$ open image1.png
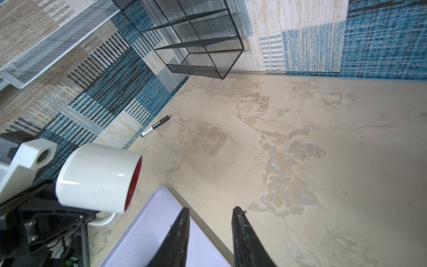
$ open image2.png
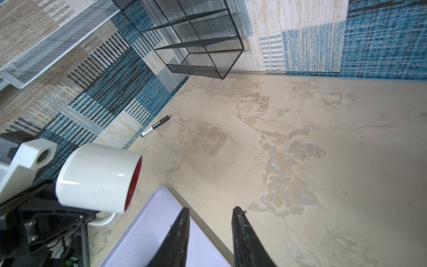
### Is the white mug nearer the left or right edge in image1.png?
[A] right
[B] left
B

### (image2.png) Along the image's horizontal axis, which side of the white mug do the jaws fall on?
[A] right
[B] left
A

